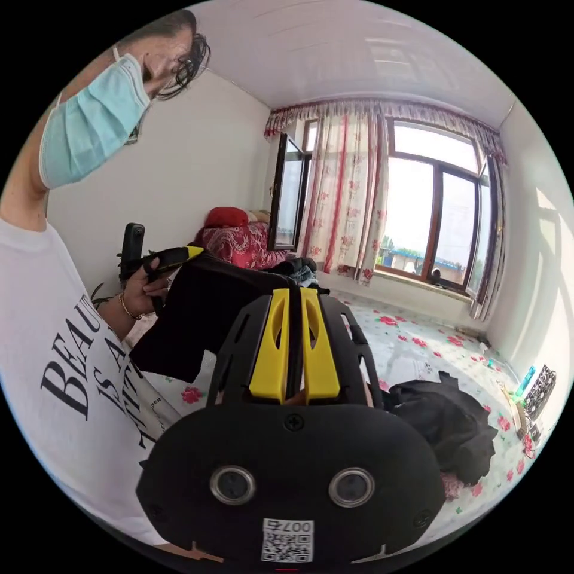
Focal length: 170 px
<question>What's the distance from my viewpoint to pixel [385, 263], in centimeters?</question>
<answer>~189.5 centimeters</answer>
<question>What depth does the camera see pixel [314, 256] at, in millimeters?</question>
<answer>~2071 millimeters</answer>
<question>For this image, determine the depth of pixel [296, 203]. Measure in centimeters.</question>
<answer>~221.8 centimeters</answer>
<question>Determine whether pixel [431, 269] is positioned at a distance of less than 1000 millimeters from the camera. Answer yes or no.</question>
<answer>no</answer>
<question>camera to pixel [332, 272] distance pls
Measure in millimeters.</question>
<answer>~2056 millimeters</answer>
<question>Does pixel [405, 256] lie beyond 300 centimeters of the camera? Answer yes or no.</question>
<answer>no</answer>
